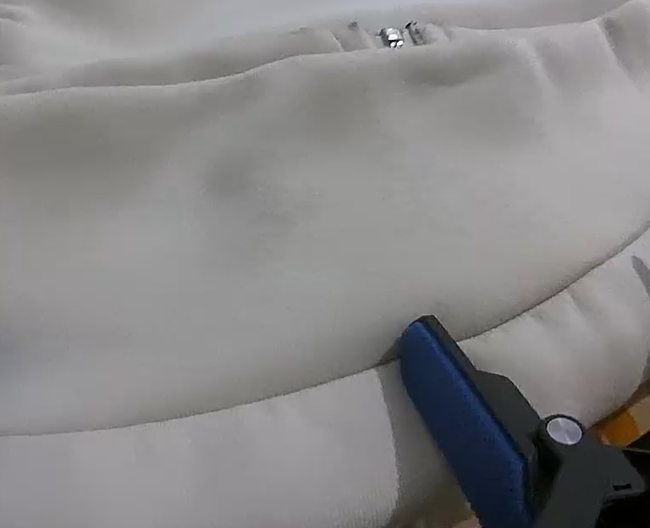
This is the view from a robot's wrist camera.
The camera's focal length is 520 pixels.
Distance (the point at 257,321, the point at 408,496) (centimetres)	5.4
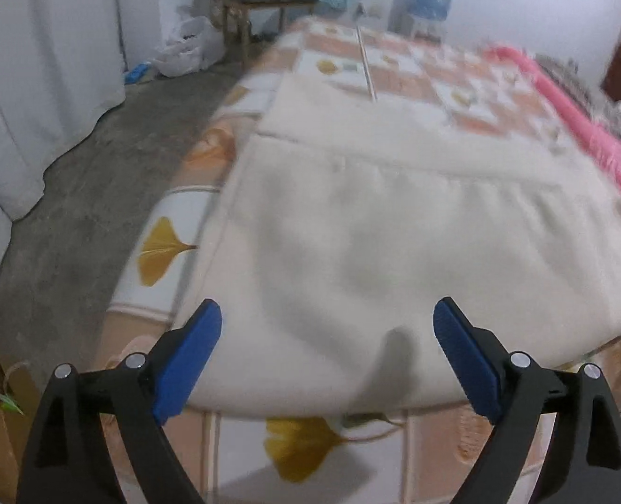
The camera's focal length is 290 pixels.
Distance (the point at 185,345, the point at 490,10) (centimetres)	231.9
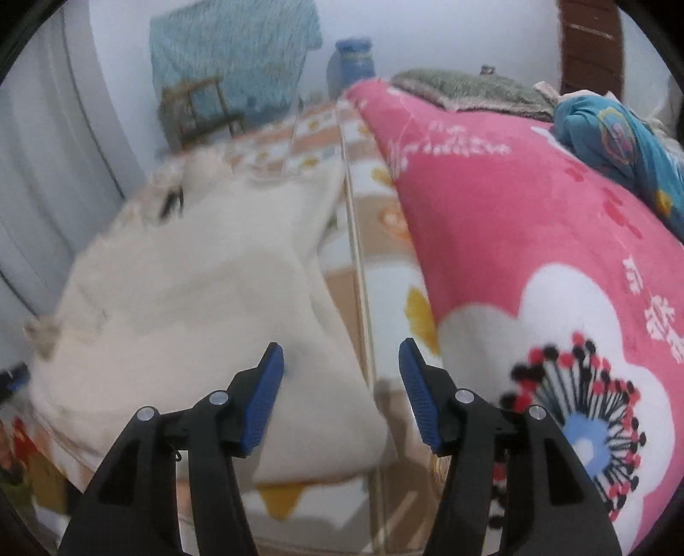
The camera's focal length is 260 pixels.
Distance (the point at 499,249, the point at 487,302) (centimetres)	4.3
